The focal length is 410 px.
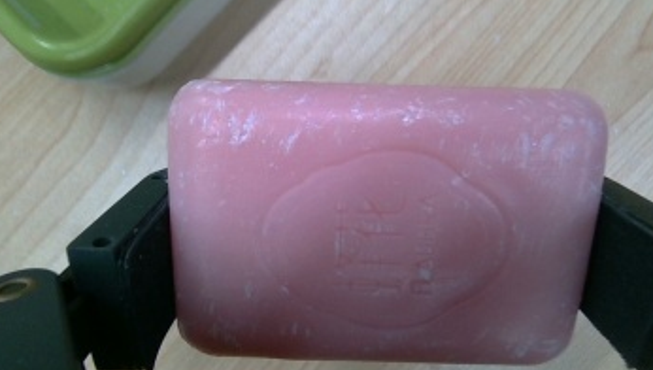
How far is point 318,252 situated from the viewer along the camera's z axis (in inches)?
2.80

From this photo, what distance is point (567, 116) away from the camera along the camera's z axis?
2.60 inches

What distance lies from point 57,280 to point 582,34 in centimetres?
15.8

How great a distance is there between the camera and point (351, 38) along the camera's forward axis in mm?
135

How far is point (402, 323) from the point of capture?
2.91 inches

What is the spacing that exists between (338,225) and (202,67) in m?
0.093

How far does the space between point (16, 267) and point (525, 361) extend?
0.163m

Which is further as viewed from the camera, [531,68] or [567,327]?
[531,68]

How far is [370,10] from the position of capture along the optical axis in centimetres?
13.4

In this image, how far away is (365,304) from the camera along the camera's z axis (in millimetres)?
73

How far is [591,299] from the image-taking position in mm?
78

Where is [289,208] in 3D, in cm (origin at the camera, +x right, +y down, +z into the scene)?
(-0.6, 0.4, 6.9)

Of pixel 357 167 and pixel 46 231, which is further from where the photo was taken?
pixel 46 231

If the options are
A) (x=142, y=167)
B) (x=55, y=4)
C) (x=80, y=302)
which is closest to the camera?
(x=80, y=302)

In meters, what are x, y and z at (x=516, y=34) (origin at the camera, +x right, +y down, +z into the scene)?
(0.063, -0.050, 0.134)

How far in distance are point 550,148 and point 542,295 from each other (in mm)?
27

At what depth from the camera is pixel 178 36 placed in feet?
0.405

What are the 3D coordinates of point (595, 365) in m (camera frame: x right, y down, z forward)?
(0.093, 0.062, 0.140)

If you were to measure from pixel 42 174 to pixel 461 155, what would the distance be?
0.143m

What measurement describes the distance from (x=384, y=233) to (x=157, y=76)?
0.343 feet

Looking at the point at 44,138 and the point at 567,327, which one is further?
the point at 44,138

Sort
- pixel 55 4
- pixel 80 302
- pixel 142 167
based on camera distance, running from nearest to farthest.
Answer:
pixel 80 302 < pixel 55 4 < pixel 142 167

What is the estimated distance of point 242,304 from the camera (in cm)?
7.5
